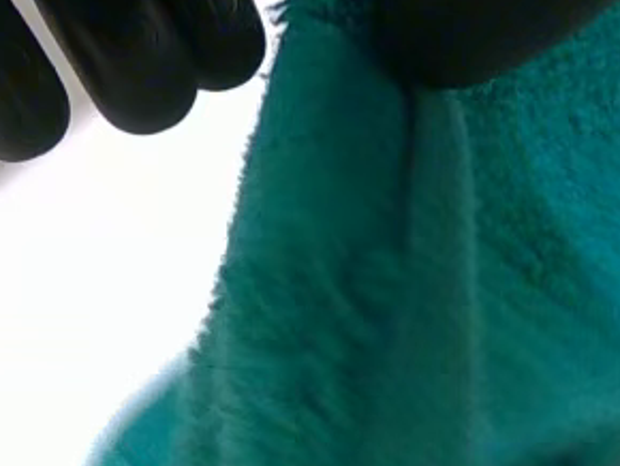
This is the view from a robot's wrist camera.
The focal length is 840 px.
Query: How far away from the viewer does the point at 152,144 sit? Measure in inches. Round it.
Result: around 23 inches
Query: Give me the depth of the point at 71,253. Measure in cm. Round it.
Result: around 50 centimetres
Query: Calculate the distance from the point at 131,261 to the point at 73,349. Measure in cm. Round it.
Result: around 6 centimetres
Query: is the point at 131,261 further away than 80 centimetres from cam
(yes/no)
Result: no
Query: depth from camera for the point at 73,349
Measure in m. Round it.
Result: around 0.41 metres
